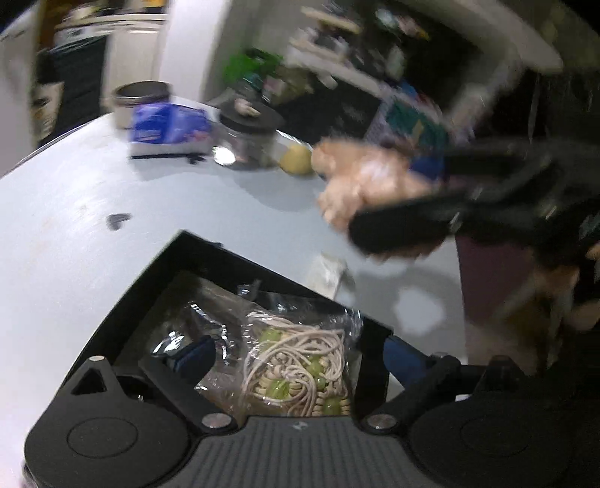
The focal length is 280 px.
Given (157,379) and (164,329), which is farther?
(164,329)

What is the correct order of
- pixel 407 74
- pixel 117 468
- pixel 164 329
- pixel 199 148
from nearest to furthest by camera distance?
pixel 117 468, pixel 164 329, pixel 199 148, pixel 407 74

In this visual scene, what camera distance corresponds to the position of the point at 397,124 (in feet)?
4.006

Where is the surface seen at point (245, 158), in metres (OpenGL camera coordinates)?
(-0.075, 0.163, -0.364)

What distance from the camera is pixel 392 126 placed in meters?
1.240

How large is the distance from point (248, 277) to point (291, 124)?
1513 mm

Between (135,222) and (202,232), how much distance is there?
76 mm

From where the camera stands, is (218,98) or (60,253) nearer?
(60,253)

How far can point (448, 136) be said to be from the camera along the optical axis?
1168mm

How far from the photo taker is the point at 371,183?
11.7cm

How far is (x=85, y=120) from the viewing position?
80.0cm

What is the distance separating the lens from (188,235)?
181 mm

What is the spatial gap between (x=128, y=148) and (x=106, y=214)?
15.2 cm

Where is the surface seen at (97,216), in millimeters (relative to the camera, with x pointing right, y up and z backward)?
(-216, 62, -239)

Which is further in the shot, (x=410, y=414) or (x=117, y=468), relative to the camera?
(x=410, y=414)

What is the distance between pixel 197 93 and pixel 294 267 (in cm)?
163.6

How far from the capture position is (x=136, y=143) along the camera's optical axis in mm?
299

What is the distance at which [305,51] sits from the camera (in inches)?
44.35

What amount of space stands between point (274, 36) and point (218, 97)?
627 mm

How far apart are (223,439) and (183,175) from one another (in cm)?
34.4

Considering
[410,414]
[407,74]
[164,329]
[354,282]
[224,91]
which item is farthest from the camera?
[224,91]

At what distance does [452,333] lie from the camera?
0.312 meters

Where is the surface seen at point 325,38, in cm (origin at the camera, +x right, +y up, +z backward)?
(13.5, 121.8, -105.7)
